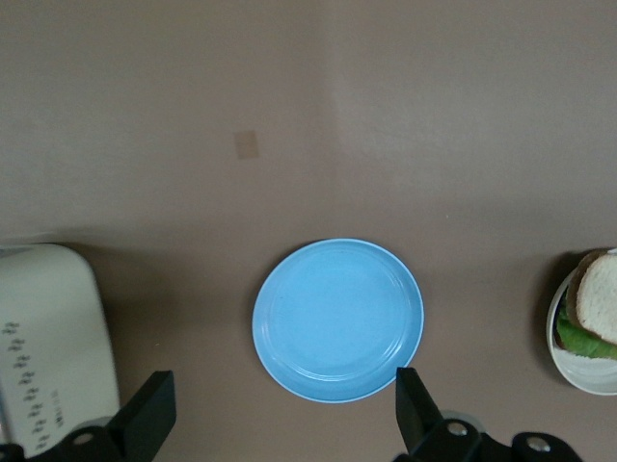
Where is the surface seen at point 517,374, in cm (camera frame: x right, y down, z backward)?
(27.4, 18.6, -49.3)

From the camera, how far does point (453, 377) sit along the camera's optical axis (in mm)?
482

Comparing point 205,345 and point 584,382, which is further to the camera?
point 584,382

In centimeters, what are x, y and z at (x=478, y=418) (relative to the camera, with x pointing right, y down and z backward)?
(22.4, 24.6, -49.6)

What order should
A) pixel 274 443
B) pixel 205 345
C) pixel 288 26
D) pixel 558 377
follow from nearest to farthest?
pixel 288 26 → pixel 205 345 → pixel 274 443 → pixel 558 377

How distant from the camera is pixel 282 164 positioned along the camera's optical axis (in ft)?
1.364

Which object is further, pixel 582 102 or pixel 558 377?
pixel 558 377

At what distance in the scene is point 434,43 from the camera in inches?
16.34

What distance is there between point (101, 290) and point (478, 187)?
0.452 meters

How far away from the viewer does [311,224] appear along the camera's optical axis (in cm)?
43.0

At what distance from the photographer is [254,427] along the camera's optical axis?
0.460m

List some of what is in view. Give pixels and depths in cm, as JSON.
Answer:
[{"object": "blue plate", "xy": [337, 319], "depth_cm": 44.3}, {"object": "sandwich", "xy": [600, 306], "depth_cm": 43.9}, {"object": "beige plate", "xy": [579, 372], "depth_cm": 48.9}]

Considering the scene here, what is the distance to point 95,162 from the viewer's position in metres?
0.392

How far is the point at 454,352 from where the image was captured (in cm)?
47.7

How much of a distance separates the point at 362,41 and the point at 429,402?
1.282 ft

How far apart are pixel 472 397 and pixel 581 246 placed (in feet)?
0.794

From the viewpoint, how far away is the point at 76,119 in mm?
384

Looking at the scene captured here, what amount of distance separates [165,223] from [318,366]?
0.244m
